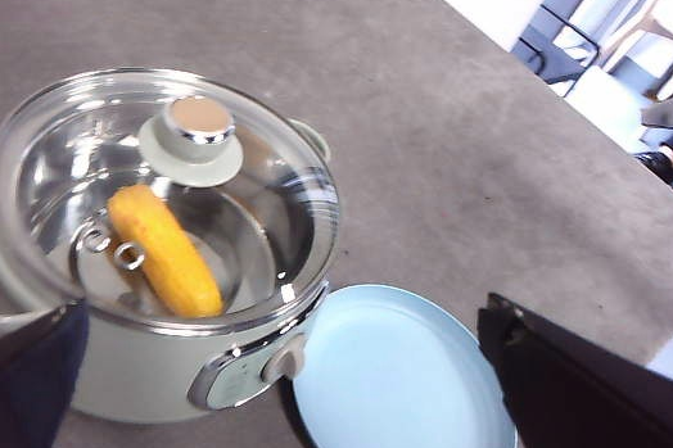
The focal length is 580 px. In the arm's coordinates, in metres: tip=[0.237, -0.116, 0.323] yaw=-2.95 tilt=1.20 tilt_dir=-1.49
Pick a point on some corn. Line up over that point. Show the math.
Corn: pixel (165, 252)
Where the gripper would land: below the image
Gap right in the image ≈ -0.029 m
Gap up in the image ≈ 0.204 m
Image right, in the arm's axes = (cos(yaw), sin(yaw)) = (cos(-2.95), sin(-2.95)) = (-0.982, -0.190)
Image up, in the arm's axes = (-sin(yaw), cos(yaw)) = (0.190, -0.982)
Move = gap right × image right + gap up × image up = -0.029 × (-0.982, -0.190) + 0.204 × (0.190, -0.982) = (0.067, -0.195) m
Goal = tip + move = (0.237, -0.116) + (0.067, -0.195) = (0.304, -0.311) m
Length of the move = √(0.067² + (-0.195)²) = 0.206 m
Lined up before moving (within 0.02 m)? 0.206 ≥ 0.02, so no
